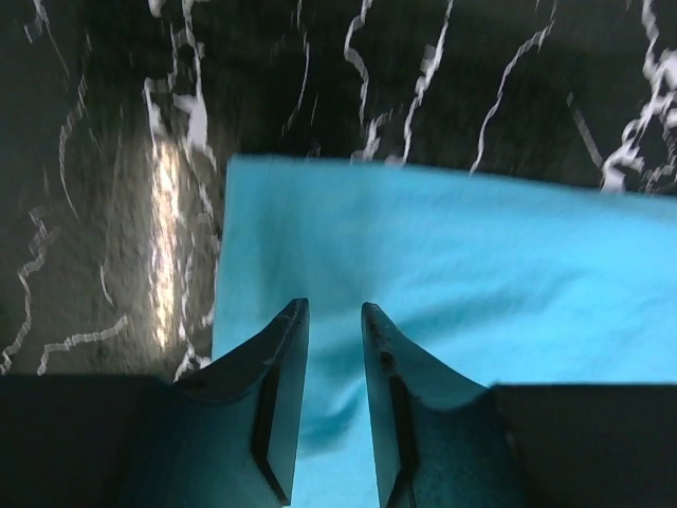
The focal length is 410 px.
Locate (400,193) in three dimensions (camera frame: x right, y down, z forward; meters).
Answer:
(0.021, -0.023, 0.144)

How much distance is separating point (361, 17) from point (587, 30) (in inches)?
2.98

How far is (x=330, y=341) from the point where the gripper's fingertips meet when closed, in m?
0.019

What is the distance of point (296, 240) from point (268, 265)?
0.045 ft

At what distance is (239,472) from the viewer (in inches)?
2.40

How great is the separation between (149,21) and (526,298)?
0.534ft

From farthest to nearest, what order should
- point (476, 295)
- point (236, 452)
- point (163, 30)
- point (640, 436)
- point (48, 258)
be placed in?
1. point (476, 295)
2. point (48, 258)
3. point (163, 30)
4. point (236, 452)
5. point (640, 436)

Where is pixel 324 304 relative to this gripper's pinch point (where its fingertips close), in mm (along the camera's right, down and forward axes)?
(-4, -2, 8)

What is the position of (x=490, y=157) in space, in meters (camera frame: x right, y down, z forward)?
(0.053, -0.036, 0.146)

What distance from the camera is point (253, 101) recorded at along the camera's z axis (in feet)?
0.422

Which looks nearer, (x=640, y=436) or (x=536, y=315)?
(x=640, y=436)

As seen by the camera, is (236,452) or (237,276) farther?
(237,276)

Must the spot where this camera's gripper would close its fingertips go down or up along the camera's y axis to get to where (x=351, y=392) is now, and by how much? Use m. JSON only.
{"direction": "down", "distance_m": 0.036}

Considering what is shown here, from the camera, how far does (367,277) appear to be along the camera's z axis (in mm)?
155

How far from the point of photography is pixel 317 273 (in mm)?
153

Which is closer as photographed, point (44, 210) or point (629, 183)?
point (44, 210)

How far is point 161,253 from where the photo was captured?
14.3cm

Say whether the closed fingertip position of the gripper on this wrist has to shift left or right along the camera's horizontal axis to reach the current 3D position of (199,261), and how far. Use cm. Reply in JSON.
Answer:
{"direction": "left", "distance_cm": 4.8}

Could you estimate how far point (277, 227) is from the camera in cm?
14.5

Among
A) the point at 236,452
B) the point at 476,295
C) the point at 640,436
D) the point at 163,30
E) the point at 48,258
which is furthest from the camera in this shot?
the point at 476,295

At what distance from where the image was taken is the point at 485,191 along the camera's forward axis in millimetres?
148

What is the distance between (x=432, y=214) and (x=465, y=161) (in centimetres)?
2.2

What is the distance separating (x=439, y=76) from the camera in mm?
133

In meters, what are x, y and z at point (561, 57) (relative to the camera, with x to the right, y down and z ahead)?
(0.074, -0.067, 0.136)

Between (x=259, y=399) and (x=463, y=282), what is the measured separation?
11.1cm

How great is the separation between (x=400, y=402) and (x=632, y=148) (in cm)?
14.6

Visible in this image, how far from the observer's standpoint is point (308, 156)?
13.8cm
